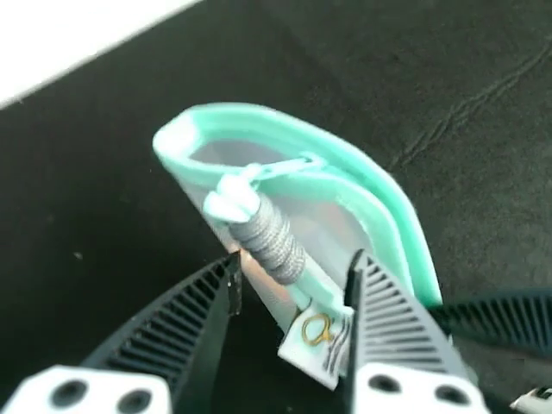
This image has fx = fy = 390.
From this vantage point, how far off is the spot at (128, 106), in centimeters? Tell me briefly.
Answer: From the lens, the spot at (128, 106) is about 37.8 centimeters away.
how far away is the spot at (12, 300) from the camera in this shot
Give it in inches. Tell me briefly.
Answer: The estimated depth of the spot at (12, 300) from the camera is 13.0 inches.
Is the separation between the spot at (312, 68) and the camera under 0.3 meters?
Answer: No.
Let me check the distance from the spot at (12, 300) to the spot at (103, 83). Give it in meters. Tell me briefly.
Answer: The straight-line distance between the spot at (12, 300) and the spot at (103, 83) is 0.214 meters.
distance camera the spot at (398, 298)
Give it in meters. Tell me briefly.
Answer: The spot at (398, 298) lies at roughly 0.104 meters from the camera.
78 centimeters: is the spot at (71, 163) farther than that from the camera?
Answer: No.
